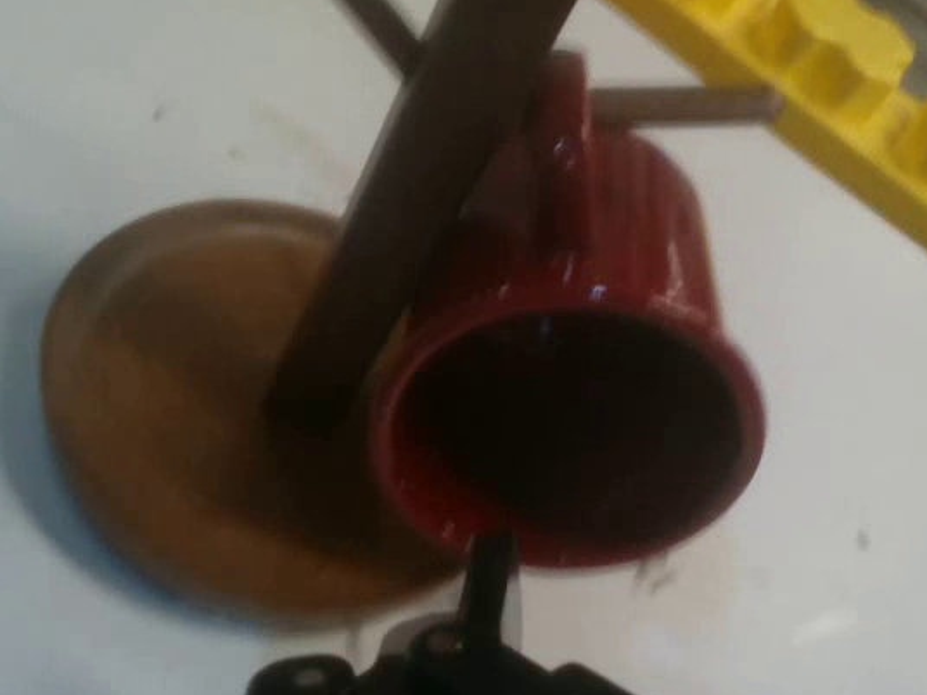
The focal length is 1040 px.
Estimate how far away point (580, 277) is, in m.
0.232
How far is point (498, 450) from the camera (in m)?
0.308
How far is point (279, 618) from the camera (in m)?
0.280
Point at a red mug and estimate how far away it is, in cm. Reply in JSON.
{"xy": [566, 401], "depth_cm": 32.5}
